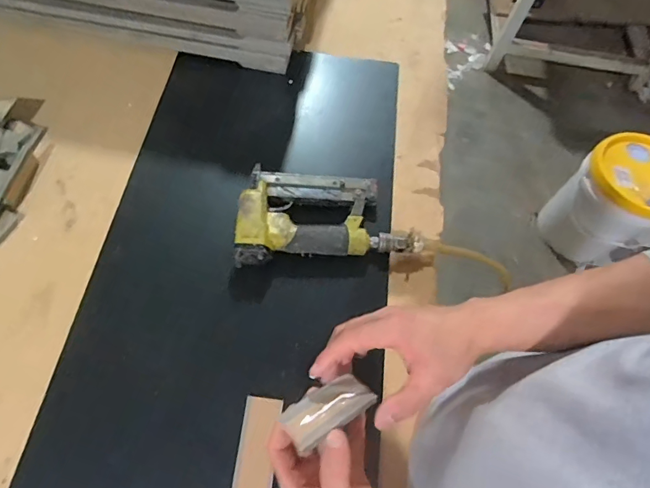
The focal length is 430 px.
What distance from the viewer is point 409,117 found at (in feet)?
2.282

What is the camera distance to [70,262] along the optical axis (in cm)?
54.7

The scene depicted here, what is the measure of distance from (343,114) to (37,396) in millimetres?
563

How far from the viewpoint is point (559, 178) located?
1885mm

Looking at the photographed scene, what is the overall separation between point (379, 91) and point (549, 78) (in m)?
1.616

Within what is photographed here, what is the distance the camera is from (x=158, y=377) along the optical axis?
0.568 metres

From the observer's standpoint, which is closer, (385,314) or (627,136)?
(385,314)

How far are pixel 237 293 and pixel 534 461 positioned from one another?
39.6 centimetres

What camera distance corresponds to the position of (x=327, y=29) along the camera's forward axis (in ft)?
2.601

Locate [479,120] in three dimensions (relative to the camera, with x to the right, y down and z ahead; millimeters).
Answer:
(663, -529, 1898)

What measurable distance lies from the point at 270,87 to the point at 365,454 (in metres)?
0.556

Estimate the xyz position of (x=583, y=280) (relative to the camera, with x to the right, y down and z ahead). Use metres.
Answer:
(0.233, 0.033, 0.402)

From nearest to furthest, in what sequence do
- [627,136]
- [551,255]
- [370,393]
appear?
[370,393] → [627,136] → [551,255]

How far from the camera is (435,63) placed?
750 millimetres

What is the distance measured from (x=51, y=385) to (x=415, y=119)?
0.624 metres

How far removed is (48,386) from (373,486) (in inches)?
15.15

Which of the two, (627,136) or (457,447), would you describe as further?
(627,136)

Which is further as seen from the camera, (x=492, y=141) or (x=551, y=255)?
(x=492, y=141)

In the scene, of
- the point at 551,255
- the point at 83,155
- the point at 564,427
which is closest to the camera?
the point at 564,427

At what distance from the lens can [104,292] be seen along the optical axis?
1.809ft

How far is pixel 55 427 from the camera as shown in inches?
19.42

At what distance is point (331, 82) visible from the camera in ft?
2.331

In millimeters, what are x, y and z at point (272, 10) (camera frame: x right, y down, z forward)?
(-76, -336, 624)
